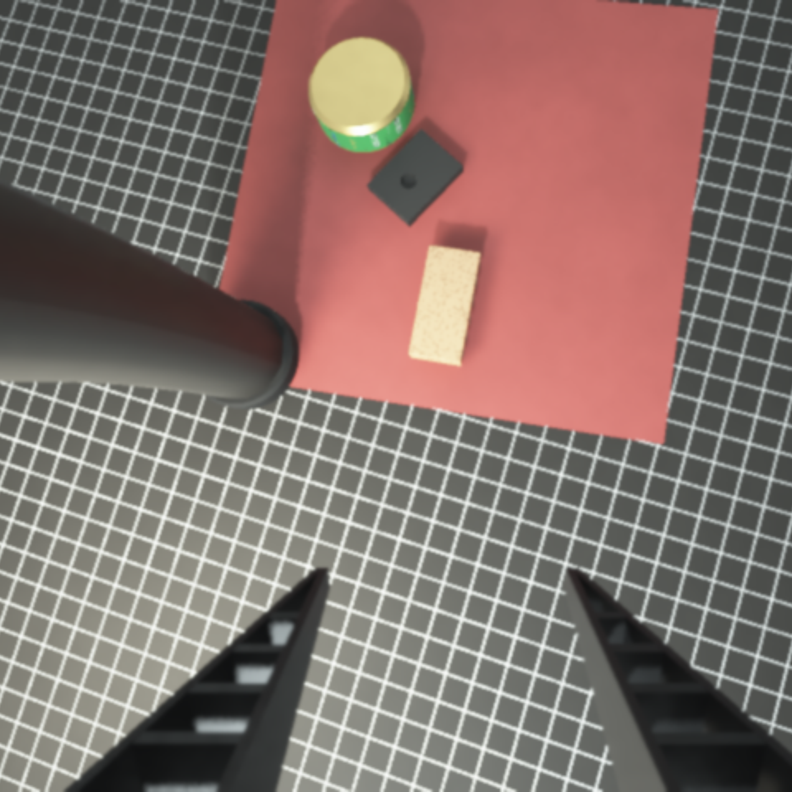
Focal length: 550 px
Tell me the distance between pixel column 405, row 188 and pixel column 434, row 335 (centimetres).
Roughly 13.0 cm.
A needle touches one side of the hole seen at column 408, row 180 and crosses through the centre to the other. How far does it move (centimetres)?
Roughly 1.4 cm.
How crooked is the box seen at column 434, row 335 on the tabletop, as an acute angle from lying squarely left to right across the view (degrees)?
Roughly 79°.
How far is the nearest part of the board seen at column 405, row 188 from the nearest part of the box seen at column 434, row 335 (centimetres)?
Roughly 2.9 cm.
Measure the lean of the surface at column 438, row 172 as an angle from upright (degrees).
Roughly 90°.
